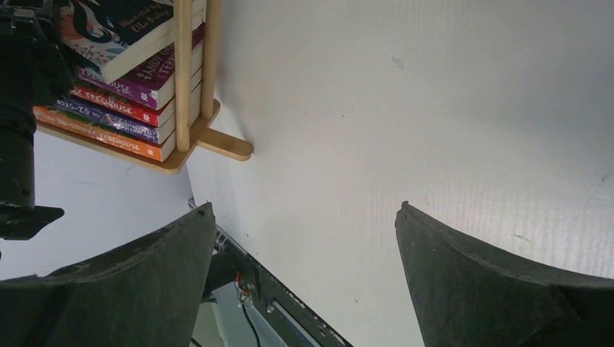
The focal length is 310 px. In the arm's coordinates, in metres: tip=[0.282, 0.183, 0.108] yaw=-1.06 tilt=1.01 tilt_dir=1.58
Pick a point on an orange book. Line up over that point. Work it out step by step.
Orange book: pixel (62, 119)
Where the gripper would land: (432, 158)
Gap right in the image ~ -0.326 m
Gap up in the image ~ -0.020 m, after correcting for the viewing angle (in raw pixels, the point is above the landing spot)
Image right, in the arm's axes = (cos(yaw), sin(yaw)) = (cos(-1.06), sin(-1.06)) = (0.489, -0.872)
Image up, in the arm's axes = (-sin(yaw), cos(yaw)) = (0.872, 0.489)
Move = gap right * image right + gap up * image up = -0.326 * (0.489, -0.872) + (-0.020) * (0.872, 0.489) = (-0.177, 0.274) m
Goal = tip + move = (0.282, 0.183) + (-0.177, 0.274) = (0.105, 0.457) m
Length of the move = sqrt((-0.177)**2 + 0.274**2) = 0.326 m
Lined up before the move (within 0.02 m)? 0.326 >= 0.02, so no
